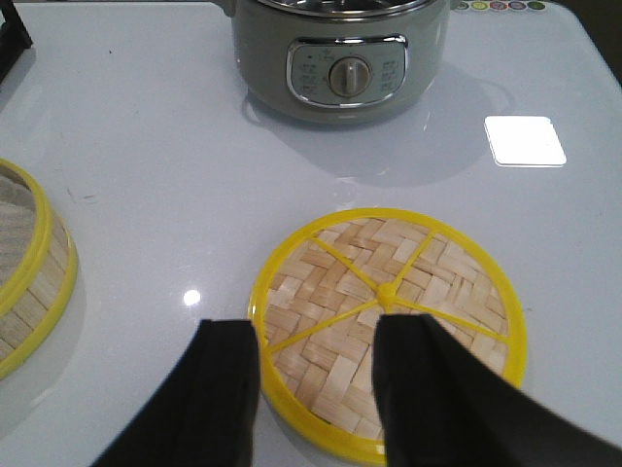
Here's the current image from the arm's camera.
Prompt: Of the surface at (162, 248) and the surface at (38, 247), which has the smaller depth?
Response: The surface at (38, 247)

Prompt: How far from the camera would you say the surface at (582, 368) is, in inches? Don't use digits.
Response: Fifteen inches

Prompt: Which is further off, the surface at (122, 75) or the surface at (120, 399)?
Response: The surface at (122, 75)

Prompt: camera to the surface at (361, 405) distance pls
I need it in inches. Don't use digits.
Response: Thirteen inches

